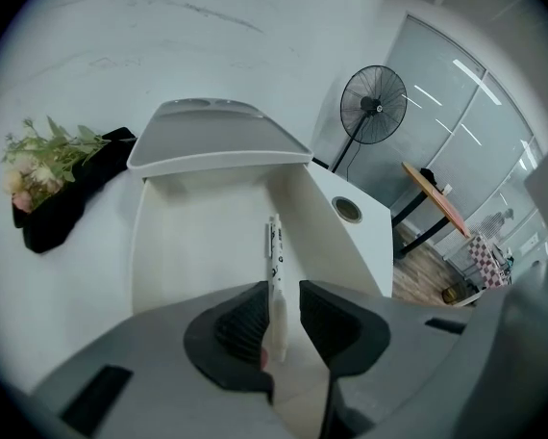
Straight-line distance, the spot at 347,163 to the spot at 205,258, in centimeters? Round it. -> 234 cm
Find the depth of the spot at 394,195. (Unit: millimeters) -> 1824 mm
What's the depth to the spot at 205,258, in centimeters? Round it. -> 13 cm
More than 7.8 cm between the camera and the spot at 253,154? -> Yep
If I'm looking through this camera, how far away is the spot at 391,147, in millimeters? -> 1467 mm
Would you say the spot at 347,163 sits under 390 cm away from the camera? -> Yep
